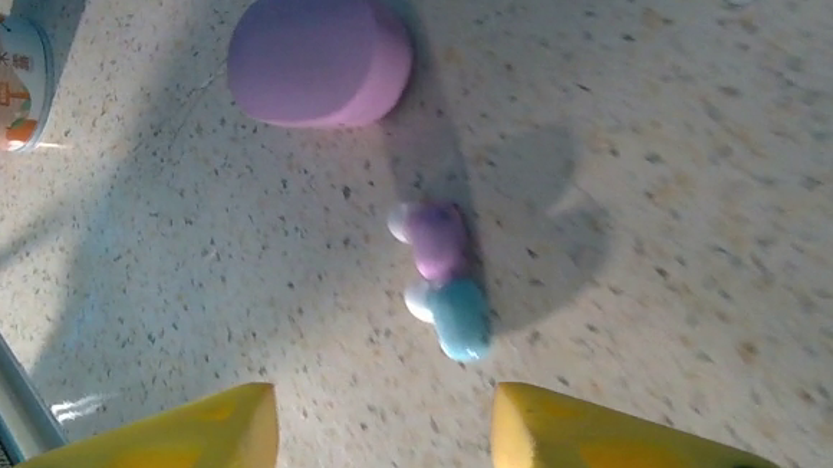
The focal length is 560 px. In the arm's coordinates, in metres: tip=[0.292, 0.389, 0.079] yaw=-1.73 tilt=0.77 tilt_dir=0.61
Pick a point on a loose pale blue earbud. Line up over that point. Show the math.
Loose pale blue earbud: pixel (457, 316)
Going straight down, the gripper lands at: (526, 347)
Offset right in the image ≈ -0.014 m
Offset up in the image ≈ 0.009 m
Image right, in the arm's axes = (cos(yaw), sin(yaw)) = (cos(-1.73), sin(-1.73)) = (-0.159, -0.987)
Image up, in the arm's axes = (-sin(yaw), cos(yaw)) = (0.987, -0.159)
Move = offset right · image right + offset up · image up = -0.014 · (-0.159, -0.987) + 0.009 · (0.987, -0.159) = (0.011, 0.012) m
New position = tip + move = (0.292, 0.389) + (0.011, 0.012) = (0.303, 0.401) m
Length of the move = √(0.011² + 0.012²) = 0.016 m
Lined up before moving (within 0.02 m)? 0.016 < 0.02, so yes
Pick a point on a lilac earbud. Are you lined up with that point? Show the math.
Lilac earbud: pixel (431, 234)
Going straight down, the gripper lands at: (526, 347)
Offset right in the image ≈ -0.021 m
Offset up in the image ≈ 0.030 m
Image right, in the arm's axes = (cos(yaw), sin(yaw)) = (cos(-1.73), sin(-1.73)) = (-0.159, -0.987)
Image up, in the arm's axes = (-sin(yaw), cos(yaw)) = (0.987, -0.159)
Move = offset right · image right + offset up · image up = -0.021 · (-0.159, -0.987) + 0.030 · (0.987, -0.159) = (0.033, 0.016) m
New position = tip + move = (0.292, 0.389) + (0.033, 0.016) = (0.325, 0.405) m
Length of the move = √(0.033² + 0.016²) = 0.037 m
Lined up (within 0.02 m)? 0.037 ≥ 0.02, so no
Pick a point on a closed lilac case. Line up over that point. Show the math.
Closed lilac case: pixel (320, 55)
Going straight down, the gripper lands at: (526, 347)
Offset right in the image ≈ -0.046 m
Offset up in the image ≈ 0.081 m
Image right, in the arm's axes = (cos(yaw), sin(yaw)) = (cos(-1.73), sin(-1.73)) = (-0.159, -0.987)
Image up, in the arm's axes = (-sin(yaw), cos(yaw)) = (0.987, -0.159)
Move = offset right · image right + offset up · image up = -0.046 · (-0.159, -0.987) + 0.081 · (0.987, -0.159) = (0.087, 0.033) m
New position = tip + move = (0.292, 0.389) + (0.087, 0.033) = (0.379, 0.422) m
Length of the move = √(0.087² + 0.033²) = 0.093 m
Lined up before moving (within 0.02 m)? 0.093 ≥ 0.02, so no
